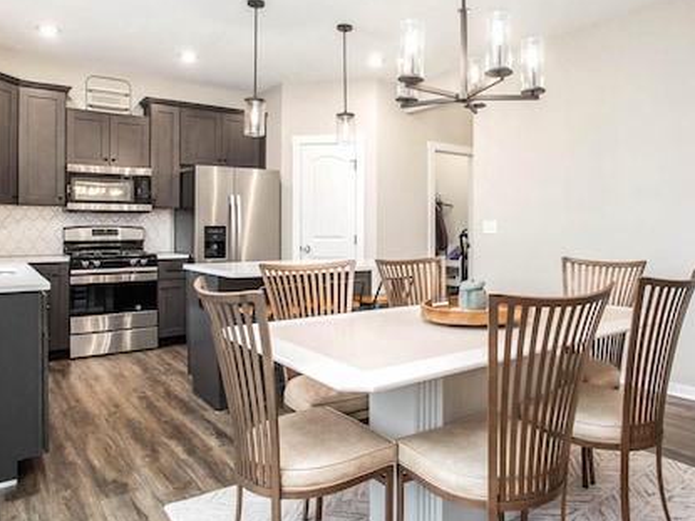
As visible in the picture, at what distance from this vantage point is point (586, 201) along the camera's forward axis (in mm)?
3972

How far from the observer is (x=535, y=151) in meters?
4.33

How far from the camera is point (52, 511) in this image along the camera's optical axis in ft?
7.52

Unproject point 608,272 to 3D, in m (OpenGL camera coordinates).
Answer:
(1.41, -0.06, -2.83)

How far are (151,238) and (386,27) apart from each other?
3304mm

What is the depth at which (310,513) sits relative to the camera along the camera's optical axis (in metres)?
2.22

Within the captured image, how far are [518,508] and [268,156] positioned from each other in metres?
5.11

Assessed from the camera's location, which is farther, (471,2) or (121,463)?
(471,2)

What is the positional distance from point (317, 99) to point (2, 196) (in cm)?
300

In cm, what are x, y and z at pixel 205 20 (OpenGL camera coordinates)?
(-107, 183, -417)

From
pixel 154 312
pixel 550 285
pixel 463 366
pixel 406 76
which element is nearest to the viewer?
pixel 463 366

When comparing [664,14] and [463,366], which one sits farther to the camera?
[664,14]

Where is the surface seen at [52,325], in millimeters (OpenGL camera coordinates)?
(-2491, -549, -4854)

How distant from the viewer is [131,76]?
5.70 m

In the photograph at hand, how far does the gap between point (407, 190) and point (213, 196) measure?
78.2 inches

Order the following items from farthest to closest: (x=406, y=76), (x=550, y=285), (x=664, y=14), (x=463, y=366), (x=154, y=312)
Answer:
(x=154, y=312) → (x=550, y=285) → (x=664, y=14) → (x=406, y=76) → (x=463, y=366)

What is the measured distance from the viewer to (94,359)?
195 inches

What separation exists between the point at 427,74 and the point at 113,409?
403 centimetres

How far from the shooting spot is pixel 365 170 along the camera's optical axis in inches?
220

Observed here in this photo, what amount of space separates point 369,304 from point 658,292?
2.18 meters

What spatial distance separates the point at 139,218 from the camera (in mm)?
5820

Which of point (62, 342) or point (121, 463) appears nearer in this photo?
point (121, 463)

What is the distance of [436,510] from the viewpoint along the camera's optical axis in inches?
72.2
